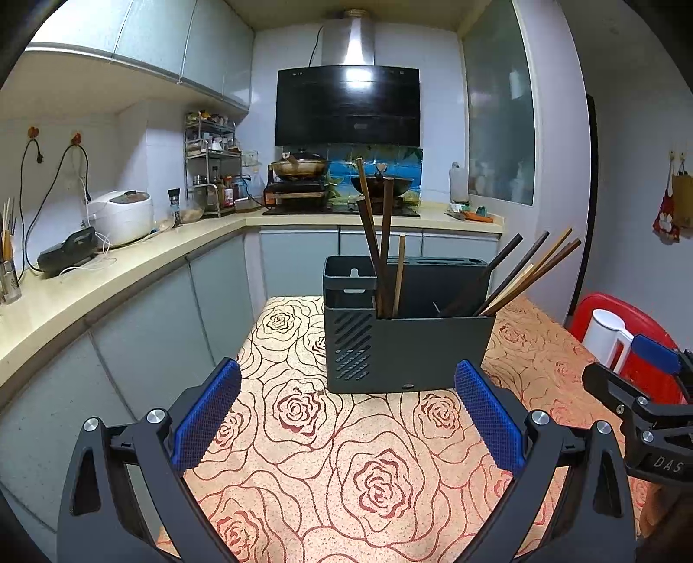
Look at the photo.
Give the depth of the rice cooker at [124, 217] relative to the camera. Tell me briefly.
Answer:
That's 69.2 cm.
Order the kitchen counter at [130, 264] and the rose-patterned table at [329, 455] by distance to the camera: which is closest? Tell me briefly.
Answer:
That would be the rose-patterned table.
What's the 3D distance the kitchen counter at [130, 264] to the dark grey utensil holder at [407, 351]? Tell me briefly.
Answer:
~67.1 cm
